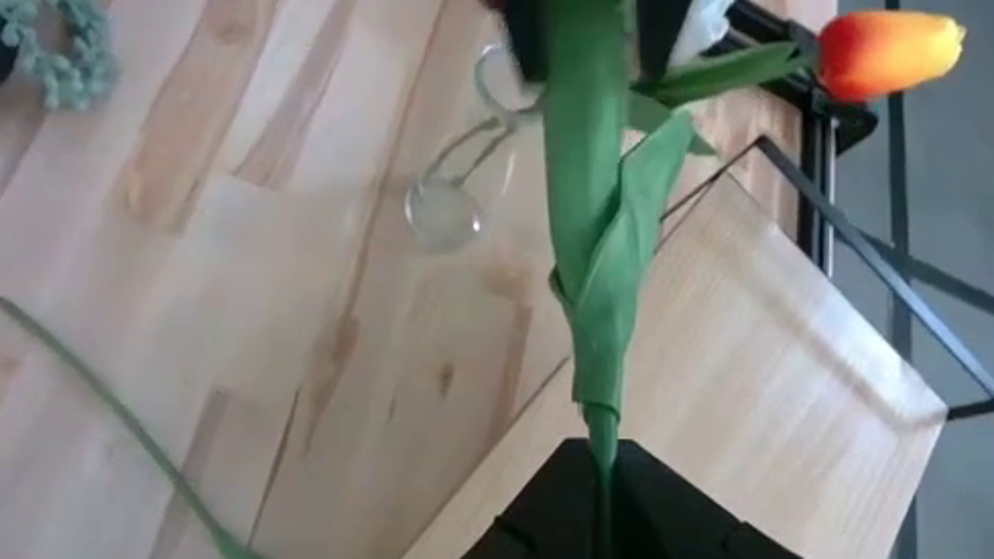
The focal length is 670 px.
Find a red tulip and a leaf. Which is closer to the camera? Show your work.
Red tulip: at (891, 49), depth ≈ 23.2 cm
Leaf: at (738, 70), depth ≈ 25.9 cm
Compare the depths: 23.2 < 25.9
Closer: red tulip
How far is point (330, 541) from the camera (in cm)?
37.5
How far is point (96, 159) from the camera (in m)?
0.377
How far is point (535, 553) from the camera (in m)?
0.068
